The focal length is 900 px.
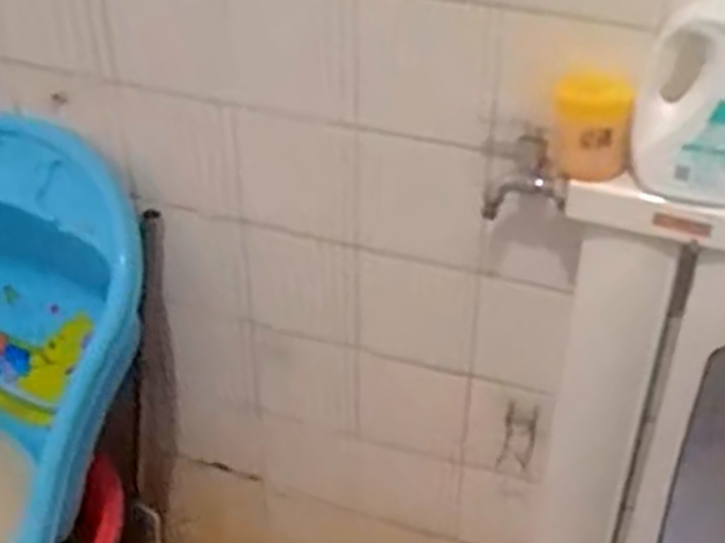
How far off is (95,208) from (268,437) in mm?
426

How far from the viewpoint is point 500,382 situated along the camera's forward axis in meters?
1.152

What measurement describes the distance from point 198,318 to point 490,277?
44.1 centimetres

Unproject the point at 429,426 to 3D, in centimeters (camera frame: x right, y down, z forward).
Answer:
(9.4, 21.7, 125.5)

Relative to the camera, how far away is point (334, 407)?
1322 mm

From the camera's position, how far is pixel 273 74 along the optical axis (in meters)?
1.065

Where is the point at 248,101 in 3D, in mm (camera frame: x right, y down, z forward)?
(-134, -200, 1093)

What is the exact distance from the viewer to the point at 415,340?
1173mm

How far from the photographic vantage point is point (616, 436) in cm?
108.7

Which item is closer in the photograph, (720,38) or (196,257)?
(720,38)

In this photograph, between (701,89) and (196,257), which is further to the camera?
(196,257)

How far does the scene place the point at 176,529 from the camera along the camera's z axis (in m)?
1.597

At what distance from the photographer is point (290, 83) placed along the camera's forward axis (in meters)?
1.067

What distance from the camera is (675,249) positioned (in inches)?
34.57

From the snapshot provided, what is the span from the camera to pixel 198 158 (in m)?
1.168

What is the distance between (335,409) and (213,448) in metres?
0.258

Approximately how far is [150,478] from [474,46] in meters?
0.914

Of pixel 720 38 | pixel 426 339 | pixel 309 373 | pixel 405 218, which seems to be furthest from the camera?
pixel 309 373

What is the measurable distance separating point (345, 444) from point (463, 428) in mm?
221

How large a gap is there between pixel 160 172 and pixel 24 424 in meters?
0.496

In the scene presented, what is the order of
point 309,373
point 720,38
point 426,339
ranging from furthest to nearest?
point 309,373, point 426,339, point 720,38

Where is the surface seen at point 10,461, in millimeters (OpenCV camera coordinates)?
(-530, 288, 1413)
